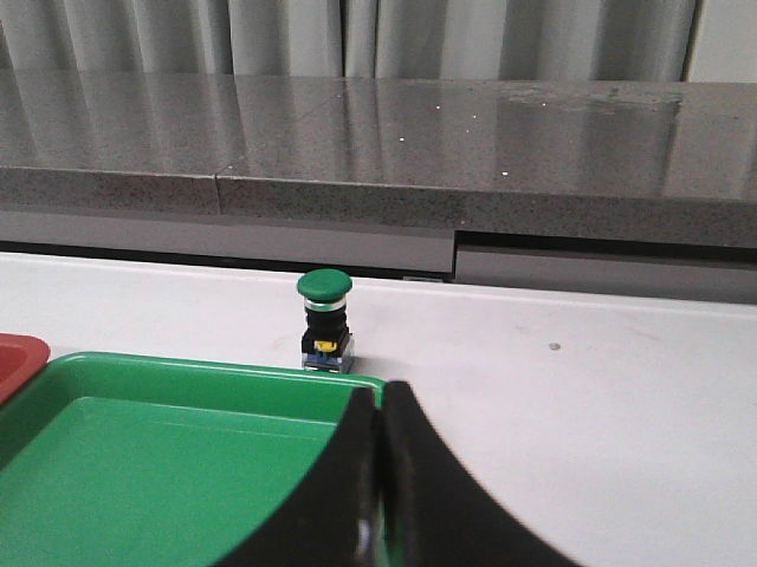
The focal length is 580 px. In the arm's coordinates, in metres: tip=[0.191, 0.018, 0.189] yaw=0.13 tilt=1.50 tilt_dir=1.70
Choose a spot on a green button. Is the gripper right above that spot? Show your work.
Green button: at (324, 286)
Going straight down, the gripper lands: below the picture
Offset right in the picture ≈ -0.040 m
Offset up in the picture ≈ 0.259 m
Picture right, in the arm's axes = (cos(yaw), sin(yaw)) = (cos(0.13), sin(0.13)) = (0.992, 0.130)
Picture up, in the arm's axes = (-sin(yaw), cos(yaw)) = (-0.130, 0.992)
Move = offset right * picture right + offset up * picture up = -0.040 * (0.992, 0.130) + 0.259 * (-0.130, 0.992) = (-0.073, 0.252) m
New position = tip + move = (0.191, 0.018) + (-0.073, 0.252) = (0.118, 0.270) m
Length of the move = sqrt((-0.073)^2 + 0.252^2) = 0.262 m
Lined up (within 0.02 m)? 0.262 >= 0.02, so no
